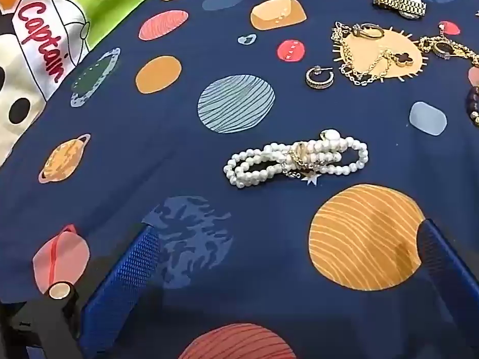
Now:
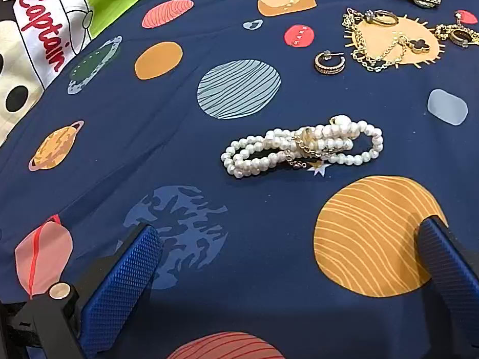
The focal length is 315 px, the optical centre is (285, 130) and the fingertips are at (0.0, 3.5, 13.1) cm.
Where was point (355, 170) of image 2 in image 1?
[344, 179]
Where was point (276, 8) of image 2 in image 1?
[268, 22]
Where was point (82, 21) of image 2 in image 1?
[80, 33]
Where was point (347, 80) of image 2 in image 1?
[335, 95]
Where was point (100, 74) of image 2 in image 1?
[102, 87]
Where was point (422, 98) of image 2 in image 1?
[405, 111]
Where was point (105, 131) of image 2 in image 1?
[113, 145]
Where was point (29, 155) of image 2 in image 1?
[38, 168]
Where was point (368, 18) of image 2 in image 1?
[355, 32]
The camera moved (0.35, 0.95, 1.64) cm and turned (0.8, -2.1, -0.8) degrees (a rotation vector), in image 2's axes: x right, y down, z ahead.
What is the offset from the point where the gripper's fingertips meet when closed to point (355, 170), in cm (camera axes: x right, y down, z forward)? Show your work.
Match in image 1: (344, 179)
Lens distortion: small
Corrected for the turn = (344, 179) rotated by (-0.8, 2.1, 0.8) degrees = (355, 185)
Disparity in y = 185 - 170 = 15 px
Pixels from centre = 185 - 130 = 55 px
Depth = (focal length * move down - pixels from centre * move ahead) / disparity = (315 * 0.95 - 55 * 1.64) / 15 = (299.25 - 90.2) / 15 = 209.05 / 15 = 13.9 cm
Right of the camera = (x - centre x) * depth / focal length = (355 - 285) * 13.9 / 315 = 3.1 cm
Down from the camera = (y - centre y) * depth / focal length = (170 - 130) * 13.9 / 315 = 1.8 cm
From the fingertips = (right, down, depth) - fingertips = (3.1, 1.8, 13.9) - (0.0, 3.5, 13.1) = (3.1, -1.7, 0.8) cm
Between the fingers? maybe
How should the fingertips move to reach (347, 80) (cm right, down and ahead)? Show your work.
Match in image 1: (335, 95)
Lens distortion: small
Corrected for the turn = (335, 95) rotated by (-0.8, 2.1, 0.8) degrees = (347, 100)
Disparity in y = 100 - 80 = 20 px
Pixels from centre = 100 - 130 = -30 px
Depth = (focal length * move down - pixels from centre * move ahead) / disparity = (315 * 0.95 - (-30) * 1.64) / 20 = (299.25 - (-49.2)) / 20 = 348.45 / 20 = 17.4 cm
Right of the camera = (x - centre x) * depth / focal length = (347 - 285) * 17.4 / 315 = 3.4 cm
Down from the camera = (y - centre y) * depth / focal length = (80 - 130) * 17.4 / 315 = -2.8 cm
From the fingertips = (right, down, depth) - fingertips = (3.4, -2.8, 17.4) - (0.0, 3.5, 13.1) = (3.4, -6.3, 4.3) cm
Between the fingers? no
